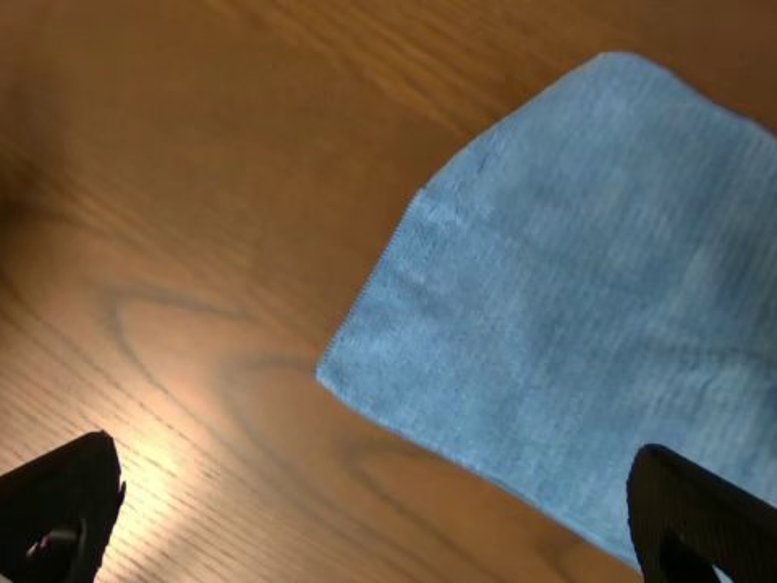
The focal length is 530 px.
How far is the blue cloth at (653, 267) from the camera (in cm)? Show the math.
Actual span ≈ 29.9 cm
Edge pixels: (523, 498), (740, 116)
Span in pixels = sqrt((740 - 523)^2 + (498 - 116)^2) = 439 px
Distance = focal length * actual span / span in pixels = 530 * 29.9 / 439 = 36.1 cm
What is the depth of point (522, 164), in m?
0.359
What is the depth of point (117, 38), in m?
0.376
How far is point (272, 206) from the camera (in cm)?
35.8
